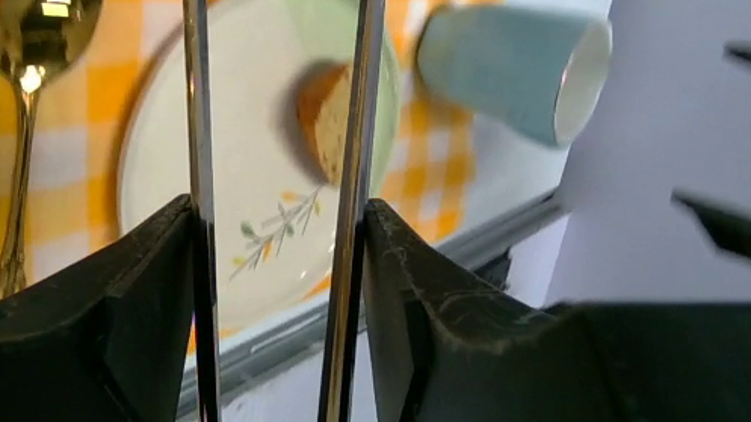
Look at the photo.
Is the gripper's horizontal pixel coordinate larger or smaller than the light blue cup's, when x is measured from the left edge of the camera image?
Smaller

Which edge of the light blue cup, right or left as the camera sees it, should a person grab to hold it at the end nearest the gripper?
Left

